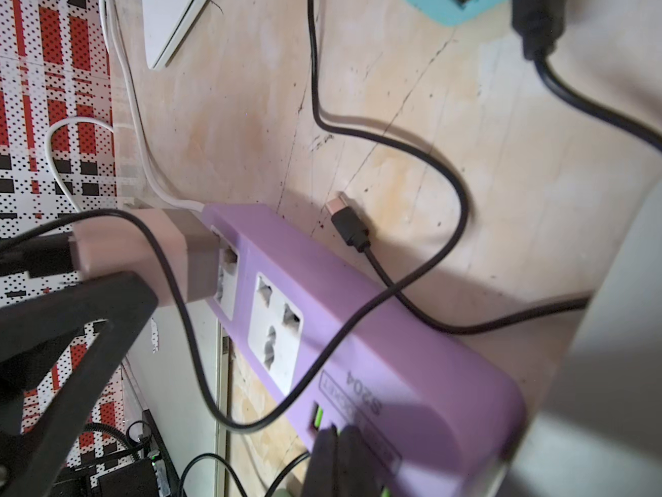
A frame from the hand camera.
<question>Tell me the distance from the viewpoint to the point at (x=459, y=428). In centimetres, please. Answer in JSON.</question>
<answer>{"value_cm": 7.4}</answer>
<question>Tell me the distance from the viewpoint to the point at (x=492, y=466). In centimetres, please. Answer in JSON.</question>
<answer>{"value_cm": 8.0}</answer>
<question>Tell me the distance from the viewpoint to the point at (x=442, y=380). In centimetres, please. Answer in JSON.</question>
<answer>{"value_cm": 8.4}</answer>
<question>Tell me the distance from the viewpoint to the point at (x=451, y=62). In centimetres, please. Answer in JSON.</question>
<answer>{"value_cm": 10.3}</answer>
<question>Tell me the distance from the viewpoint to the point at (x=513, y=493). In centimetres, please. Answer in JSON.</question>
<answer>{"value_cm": 8.1}</answer>
